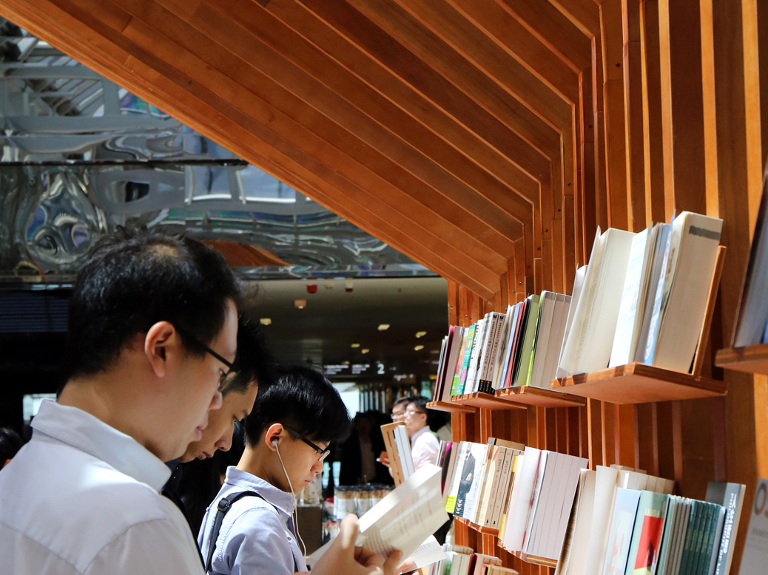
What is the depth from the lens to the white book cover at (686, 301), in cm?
203.9
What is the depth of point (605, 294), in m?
2.424
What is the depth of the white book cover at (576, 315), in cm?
264.8
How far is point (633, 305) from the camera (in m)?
2.170
